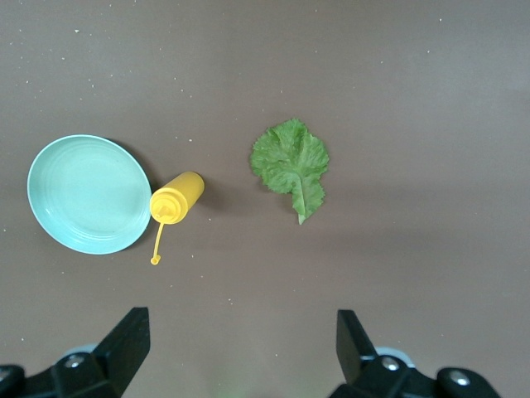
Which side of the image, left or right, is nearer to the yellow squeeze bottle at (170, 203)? left
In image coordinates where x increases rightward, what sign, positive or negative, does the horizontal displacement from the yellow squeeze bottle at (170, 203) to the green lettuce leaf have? positive
